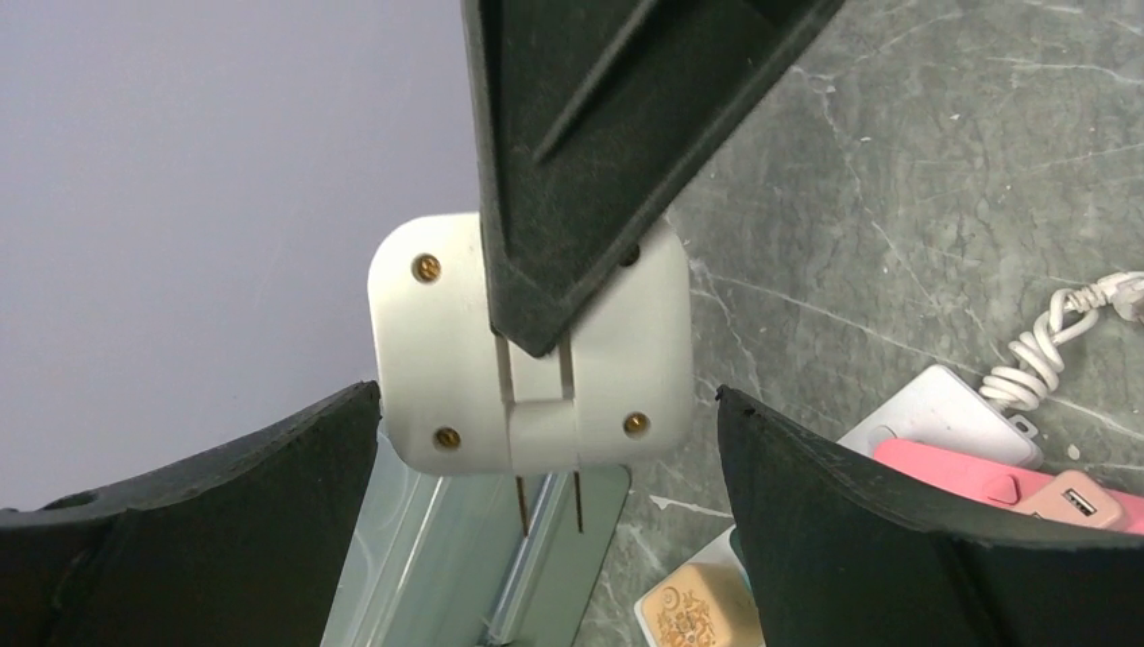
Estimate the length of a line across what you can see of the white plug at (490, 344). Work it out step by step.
Physical size ≈ 6.5 cm
Edge pixels: (375, 347), (689, 339)
Size in pixels = sqrt((689 - 375)^2 + (347 - 339)^2) = 314 px
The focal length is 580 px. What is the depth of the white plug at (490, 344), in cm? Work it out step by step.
Distance from the camera = focal length * physical size / size in pixels = 580 * 6.5 / 314 = 12.0 cm
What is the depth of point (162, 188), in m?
0.50
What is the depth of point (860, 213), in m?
0.49
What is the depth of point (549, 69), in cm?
9.9
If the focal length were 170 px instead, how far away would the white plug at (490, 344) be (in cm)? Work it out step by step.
Distance from the camera = focal length * physical size / size in pixels = 170 * 6.5 / 314 = 3.5 cm
